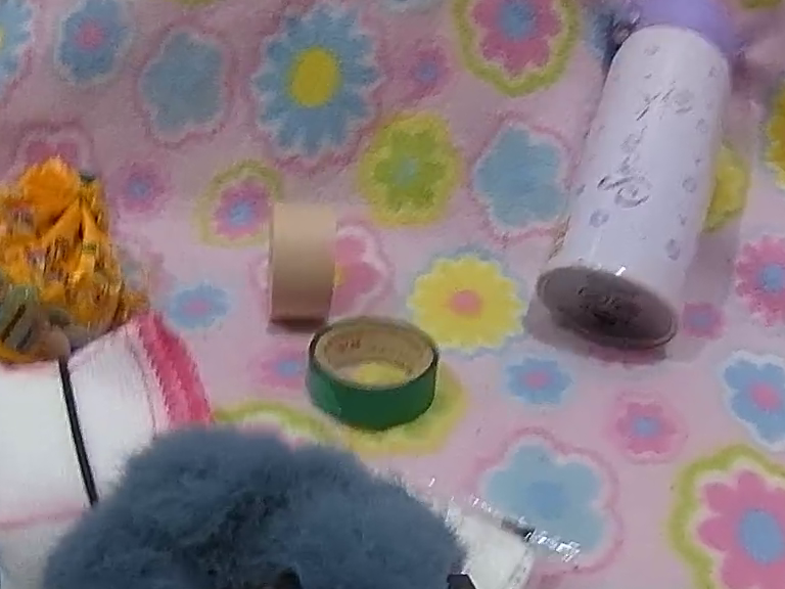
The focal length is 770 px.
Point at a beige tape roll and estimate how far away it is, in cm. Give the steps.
Position in the image: (304, 265)
Edges: (298, 329), (305, 203)
Span in the image = sqrt((305 - 298)^2 + (329 - 203)^2) = 126 px
Physical span ≈ 5.0 cm
Distance = focal length * physical span / span in the image = 770 * 5.0 / 126 = 30.6 cm
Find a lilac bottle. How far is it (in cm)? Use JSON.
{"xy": [642, 192], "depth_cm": 28.4}
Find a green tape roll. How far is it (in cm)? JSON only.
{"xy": [373, 370], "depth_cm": 27.9}
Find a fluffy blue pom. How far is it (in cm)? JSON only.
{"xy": [257, 539], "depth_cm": 12.7}
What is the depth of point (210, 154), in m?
0.357
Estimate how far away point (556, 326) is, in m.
0.323
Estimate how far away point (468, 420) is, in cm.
28.1
